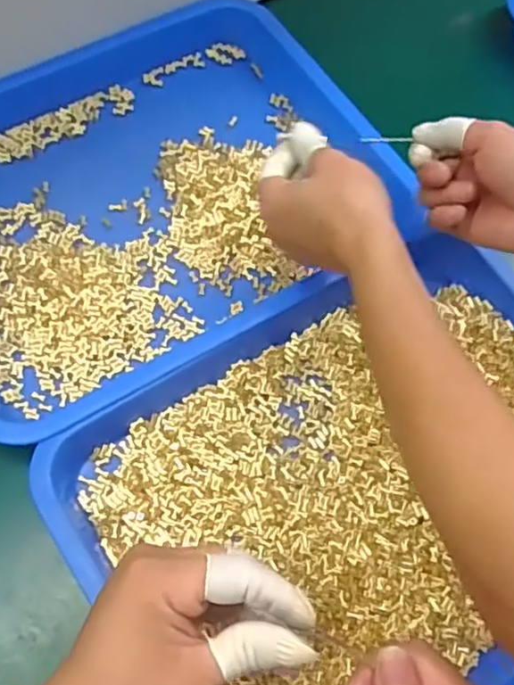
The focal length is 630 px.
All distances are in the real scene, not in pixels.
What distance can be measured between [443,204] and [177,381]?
8.66 inches

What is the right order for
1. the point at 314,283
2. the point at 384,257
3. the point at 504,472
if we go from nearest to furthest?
the point at 504,472 → the point at 384,257 → the point at 314,283

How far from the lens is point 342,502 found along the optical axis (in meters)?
0.428

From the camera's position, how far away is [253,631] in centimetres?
27.8

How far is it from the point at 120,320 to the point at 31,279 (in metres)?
0.076

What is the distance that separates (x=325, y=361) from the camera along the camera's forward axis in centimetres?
47.8

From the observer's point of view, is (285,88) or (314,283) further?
(285,88)

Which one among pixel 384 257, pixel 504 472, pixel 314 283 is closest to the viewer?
pixel 504 472

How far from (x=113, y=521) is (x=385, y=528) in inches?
7.26

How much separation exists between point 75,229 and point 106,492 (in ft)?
0.708

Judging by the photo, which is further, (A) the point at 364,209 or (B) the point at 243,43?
(B) the point at 243,43

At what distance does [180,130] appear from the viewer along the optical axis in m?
0.568

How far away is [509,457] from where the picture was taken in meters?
0.297

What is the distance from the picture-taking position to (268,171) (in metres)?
0.443

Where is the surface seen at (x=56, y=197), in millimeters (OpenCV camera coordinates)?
(-163, -116, 527)

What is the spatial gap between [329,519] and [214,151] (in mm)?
323

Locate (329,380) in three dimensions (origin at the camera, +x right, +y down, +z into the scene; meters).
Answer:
(0.054, 0.029, 0.472)

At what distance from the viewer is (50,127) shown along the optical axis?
1.831ft

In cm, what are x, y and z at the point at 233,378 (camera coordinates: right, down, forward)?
(-1.7, 2.8, 46.3)

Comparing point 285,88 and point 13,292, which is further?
point 285,88

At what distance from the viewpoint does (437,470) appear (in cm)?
30.9

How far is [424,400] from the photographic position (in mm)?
322

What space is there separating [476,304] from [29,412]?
0.347 m
